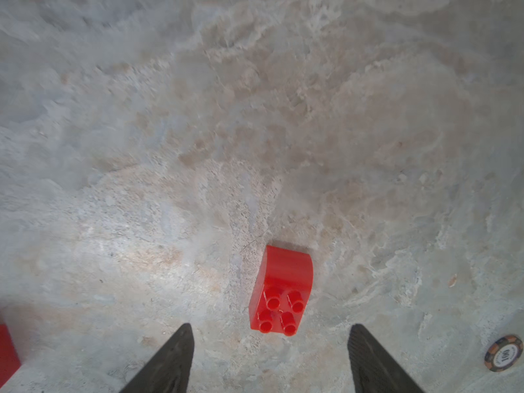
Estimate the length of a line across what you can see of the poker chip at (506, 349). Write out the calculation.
True span ≈ 4.2 cm
Endpoints: (488, 368), (519, 337)
Span in pixels = √((519 − 488)² + (368 − 337)²) = 44 px
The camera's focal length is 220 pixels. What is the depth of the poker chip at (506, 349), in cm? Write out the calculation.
Distance from the camera = focal length × true span / span in pixels = 220 × 4.2 / 44 = 21.0 cm
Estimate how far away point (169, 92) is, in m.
0.118
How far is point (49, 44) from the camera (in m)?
0.105
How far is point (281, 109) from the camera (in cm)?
12.9
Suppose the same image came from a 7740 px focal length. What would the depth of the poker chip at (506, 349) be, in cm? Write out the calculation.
Distance from the camera = focal length × true span / span in pixels = 7740 × 4.2 / 44 = 738.8 cm
